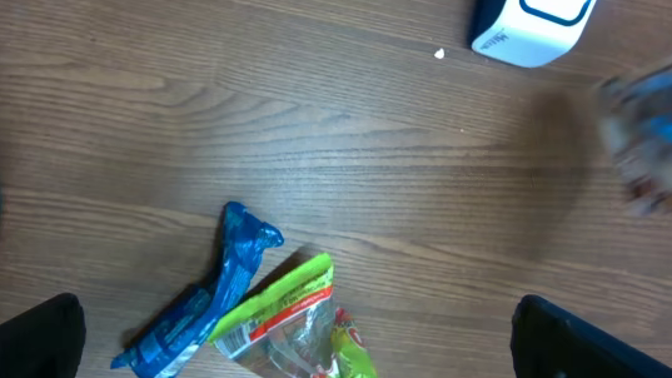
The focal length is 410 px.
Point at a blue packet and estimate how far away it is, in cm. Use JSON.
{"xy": [167, 346], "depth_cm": 34.1}
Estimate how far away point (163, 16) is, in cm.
38.7
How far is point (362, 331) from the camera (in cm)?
41.4
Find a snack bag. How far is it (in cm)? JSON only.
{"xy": [285, 334], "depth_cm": 34.5}
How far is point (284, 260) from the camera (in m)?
0.40
